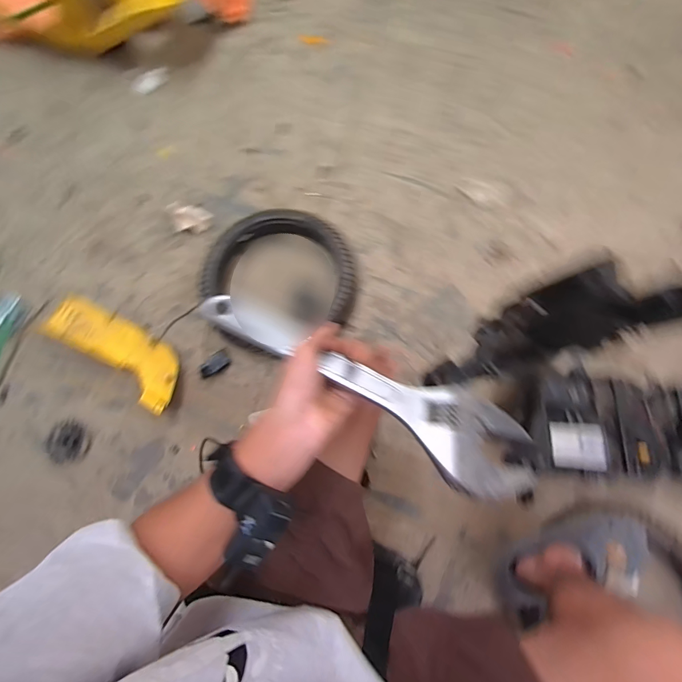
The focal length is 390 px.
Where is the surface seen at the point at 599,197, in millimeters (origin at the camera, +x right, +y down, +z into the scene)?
(691, -383, 1035)

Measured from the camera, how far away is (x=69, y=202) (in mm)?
991

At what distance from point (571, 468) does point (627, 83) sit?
1123 millimetres

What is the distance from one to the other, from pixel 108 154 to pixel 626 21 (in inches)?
63.26

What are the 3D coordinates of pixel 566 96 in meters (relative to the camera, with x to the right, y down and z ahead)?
(0.639, -0.693, 1.096)

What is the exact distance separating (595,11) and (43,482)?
1971 mm

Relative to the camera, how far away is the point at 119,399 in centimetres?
84.7

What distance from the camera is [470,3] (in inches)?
48.61

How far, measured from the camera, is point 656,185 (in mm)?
1046

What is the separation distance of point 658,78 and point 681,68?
0.09m

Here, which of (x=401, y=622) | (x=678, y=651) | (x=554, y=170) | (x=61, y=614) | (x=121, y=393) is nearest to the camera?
(x=61, y=614)

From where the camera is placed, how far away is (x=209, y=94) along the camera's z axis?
1115mm

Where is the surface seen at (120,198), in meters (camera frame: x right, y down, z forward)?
(-0.579, -0.373, 1.015)

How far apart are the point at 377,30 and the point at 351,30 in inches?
3.30

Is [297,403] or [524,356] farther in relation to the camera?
[524,356]

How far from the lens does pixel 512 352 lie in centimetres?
49.0

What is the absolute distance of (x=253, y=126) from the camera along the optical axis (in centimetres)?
107.9

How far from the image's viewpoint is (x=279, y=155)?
106.3 cm

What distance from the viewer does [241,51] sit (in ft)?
3.92

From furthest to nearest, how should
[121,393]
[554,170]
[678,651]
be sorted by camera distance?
[554,170]
[121,393]
[678,651]

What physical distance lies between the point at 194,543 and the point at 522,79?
1.37 meters

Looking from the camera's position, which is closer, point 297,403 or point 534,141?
point 297,403
